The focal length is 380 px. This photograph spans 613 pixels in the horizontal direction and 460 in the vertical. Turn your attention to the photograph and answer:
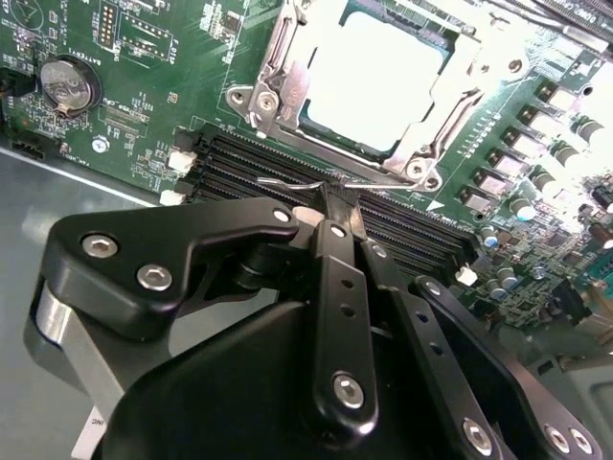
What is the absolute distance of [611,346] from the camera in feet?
0.610

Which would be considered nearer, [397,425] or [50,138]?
[397,425]

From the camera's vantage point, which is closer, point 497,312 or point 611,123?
point 611,123

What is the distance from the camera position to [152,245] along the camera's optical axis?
81 mm

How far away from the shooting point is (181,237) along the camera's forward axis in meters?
0.087

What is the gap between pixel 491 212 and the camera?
0.598ft

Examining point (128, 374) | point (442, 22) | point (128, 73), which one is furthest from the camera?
point (128, 73)

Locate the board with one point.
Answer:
[144, 91]

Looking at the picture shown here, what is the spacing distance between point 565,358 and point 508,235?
0.068 meters

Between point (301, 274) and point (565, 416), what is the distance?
7.4 cm

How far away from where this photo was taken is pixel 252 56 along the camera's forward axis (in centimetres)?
14.8

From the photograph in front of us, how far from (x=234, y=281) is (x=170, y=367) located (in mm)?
48

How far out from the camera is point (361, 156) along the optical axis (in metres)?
0.164

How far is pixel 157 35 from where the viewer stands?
0.146m

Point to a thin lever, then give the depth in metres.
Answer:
[287,186], 0.177 metres

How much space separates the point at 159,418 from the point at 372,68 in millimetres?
130

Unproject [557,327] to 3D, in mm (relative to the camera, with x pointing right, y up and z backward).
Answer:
(144, -57, -214)

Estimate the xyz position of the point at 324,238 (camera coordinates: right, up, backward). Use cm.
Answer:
(0.6, -0.3, -11.4)

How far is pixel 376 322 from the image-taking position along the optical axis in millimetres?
103
